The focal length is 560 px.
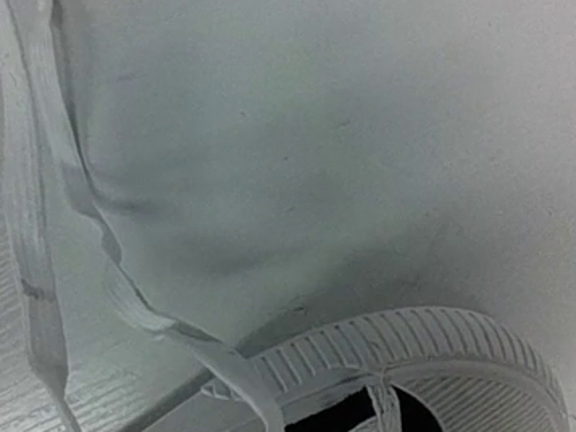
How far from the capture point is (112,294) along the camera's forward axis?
0.639 ft

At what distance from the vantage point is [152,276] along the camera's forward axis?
199 millimetres

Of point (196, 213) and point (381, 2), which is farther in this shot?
point (381, 2)

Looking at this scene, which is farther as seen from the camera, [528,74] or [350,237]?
[528,74]

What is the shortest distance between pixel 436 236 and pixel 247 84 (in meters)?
0.10

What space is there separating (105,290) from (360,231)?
0.328 ft

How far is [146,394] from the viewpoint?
0.625 feet

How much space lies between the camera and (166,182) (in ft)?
0.68

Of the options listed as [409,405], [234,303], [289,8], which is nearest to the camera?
[409,405]

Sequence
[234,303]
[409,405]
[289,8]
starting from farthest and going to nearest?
[289,8], [234,303], [409,405]

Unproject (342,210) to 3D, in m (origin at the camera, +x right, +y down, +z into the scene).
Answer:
(0.022, -0.002, 0.218)

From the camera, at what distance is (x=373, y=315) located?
0.686ft

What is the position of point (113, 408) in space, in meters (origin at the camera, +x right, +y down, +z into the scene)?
(-0.063, 0.070, 0.187)

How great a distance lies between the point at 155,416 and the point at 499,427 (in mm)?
126

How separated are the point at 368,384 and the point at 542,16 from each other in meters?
0.21

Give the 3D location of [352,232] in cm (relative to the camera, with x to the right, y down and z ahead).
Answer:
(2.5, 0.7, 21.7)

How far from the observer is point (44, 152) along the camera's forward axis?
19.9 centimetres

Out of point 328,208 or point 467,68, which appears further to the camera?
point 467,68

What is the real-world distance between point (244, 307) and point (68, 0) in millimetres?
146

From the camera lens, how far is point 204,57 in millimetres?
218

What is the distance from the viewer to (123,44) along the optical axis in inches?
8.35

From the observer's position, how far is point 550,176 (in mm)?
241

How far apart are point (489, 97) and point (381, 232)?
0.281 ft
